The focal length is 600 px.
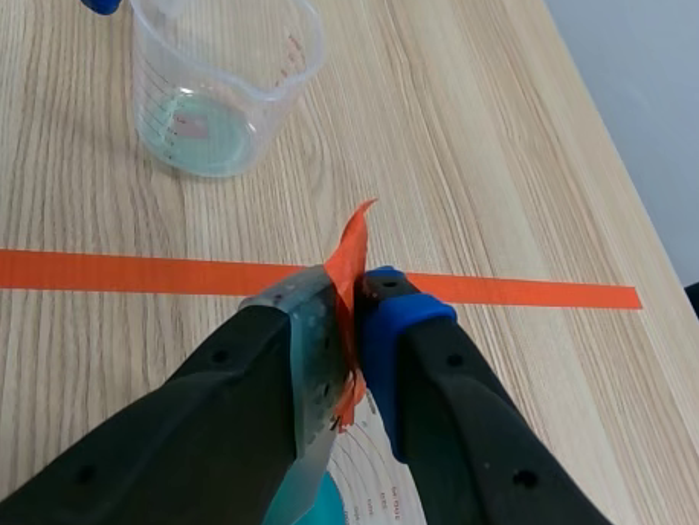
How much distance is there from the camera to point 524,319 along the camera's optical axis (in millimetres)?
388

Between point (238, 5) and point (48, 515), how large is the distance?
1.059 ft

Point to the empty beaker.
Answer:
[220,67]

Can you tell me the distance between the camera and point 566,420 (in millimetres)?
355

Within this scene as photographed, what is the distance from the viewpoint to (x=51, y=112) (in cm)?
33.2

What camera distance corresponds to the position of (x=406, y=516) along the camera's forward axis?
28.6cm

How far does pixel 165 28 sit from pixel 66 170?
0.096 meters

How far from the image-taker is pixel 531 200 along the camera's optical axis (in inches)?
18.09

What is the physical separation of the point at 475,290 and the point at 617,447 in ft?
0.440

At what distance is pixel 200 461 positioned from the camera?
75 mm

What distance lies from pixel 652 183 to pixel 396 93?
702 millimetres

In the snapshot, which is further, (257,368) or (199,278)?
(199,278)

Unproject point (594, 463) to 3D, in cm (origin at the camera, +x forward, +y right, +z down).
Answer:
(34.6, 14.8, 12.2)

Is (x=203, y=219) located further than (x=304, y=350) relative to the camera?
Yes

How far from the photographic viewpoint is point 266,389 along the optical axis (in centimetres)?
9.5

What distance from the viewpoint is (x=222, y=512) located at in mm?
83

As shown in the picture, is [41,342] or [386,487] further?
[386,487]

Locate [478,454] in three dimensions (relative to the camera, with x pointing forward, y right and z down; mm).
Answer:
(69, 15, 23)
